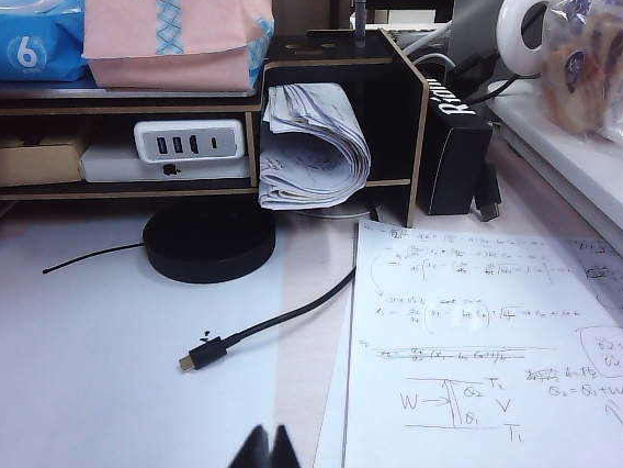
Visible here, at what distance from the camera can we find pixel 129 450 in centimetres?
24.4

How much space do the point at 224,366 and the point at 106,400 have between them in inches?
2.50

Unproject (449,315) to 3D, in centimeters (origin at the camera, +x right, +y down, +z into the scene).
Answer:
(8.9, 5.3, 32.1)

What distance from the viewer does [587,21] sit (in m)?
0.405

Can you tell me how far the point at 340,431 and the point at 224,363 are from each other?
0.264 ft

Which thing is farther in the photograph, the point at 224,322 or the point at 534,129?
the point at 534,129

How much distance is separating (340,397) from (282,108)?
199 millimetres

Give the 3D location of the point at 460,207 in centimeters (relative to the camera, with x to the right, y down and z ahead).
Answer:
(12.8, -2.3, 42.9)

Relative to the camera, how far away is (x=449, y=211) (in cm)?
43.0

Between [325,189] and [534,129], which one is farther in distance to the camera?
[534,129]

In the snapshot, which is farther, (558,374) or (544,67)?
(544,67)

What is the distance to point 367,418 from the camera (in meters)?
0.255

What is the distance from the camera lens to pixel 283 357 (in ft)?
0.965

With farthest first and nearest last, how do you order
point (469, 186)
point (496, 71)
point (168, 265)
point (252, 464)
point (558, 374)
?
point (496, 71)
point (469, 186)
point (168, 265)
point (558, 374)
point (252, 464)

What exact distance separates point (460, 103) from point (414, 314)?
0.703ft

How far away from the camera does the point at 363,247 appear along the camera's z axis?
0.388 metres

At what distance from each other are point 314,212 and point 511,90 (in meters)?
0.275

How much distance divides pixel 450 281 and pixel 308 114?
0.152 meters

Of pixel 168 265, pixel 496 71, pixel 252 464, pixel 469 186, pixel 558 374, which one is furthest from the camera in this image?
pixel 496 71

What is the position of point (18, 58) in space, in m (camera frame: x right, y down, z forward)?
(-0.195, -0.117, 0.338)

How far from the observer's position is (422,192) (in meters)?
0.440

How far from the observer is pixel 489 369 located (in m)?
0.283

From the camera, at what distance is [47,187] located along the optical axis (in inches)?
15.28
